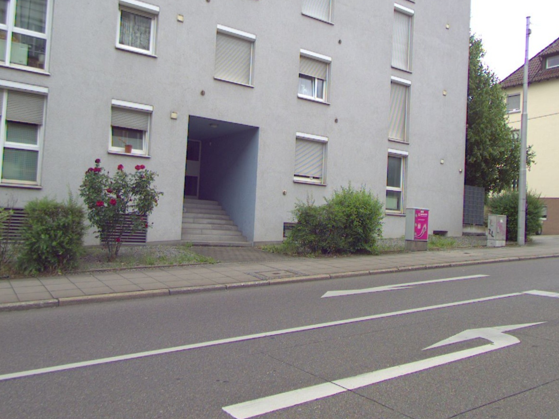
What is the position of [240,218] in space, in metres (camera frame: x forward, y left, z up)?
(15.43, 1.30, -0.29)

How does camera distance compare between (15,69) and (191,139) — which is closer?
(15,69)

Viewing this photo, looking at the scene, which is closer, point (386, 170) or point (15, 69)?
point (15, 69)

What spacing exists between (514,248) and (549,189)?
25.0 metres

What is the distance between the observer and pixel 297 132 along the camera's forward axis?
16.0 meters

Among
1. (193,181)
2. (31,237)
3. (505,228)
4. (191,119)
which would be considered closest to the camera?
(31,237)

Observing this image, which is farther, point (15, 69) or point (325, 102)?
point (325, 102)

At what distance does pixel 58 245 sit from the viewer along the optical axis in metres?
9.05

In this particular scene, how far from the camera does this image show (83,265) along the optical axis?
30.8ft

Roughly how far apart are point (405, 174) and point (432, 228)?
314 centimetres

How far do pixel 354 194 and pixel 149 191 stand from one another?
609 cm

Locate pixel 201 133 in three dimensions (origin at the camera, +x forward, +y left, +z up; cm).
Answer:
(1725, 293, 273)

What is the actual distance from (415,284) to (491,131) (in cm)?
1617

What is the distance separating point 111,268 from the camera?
31.2 ft

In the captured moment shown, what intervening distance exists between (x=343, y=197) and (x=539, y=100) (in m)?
32.1

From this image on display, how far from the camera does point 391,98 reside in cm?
1889

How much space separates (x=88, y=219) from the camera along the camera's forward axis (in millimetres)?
10605

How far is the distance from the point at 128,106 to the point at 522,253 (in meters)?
12.5

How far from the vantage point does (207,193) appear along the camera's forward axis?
56.9ft

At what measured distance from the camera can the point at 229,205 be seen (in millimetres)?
16059

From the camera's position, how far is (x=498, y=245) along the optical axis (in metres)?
16.8

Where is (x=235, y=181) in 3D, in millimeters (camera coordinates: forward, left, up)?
(15780, 1504, 907)

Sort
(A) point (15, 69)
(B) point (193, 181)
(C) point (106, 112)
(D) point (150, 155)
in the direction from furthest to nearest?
(B) point (193, 181)
(D) point (150, 155)
(C) point (106, 112)
(A) point (15, 69)
